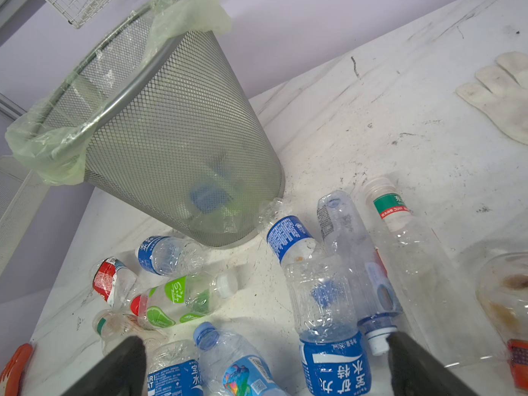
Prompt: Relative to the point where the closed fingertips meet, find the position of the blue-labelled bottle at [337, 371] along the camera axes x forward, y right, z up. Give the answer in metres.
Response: [0.138, 0.068, -0.095]

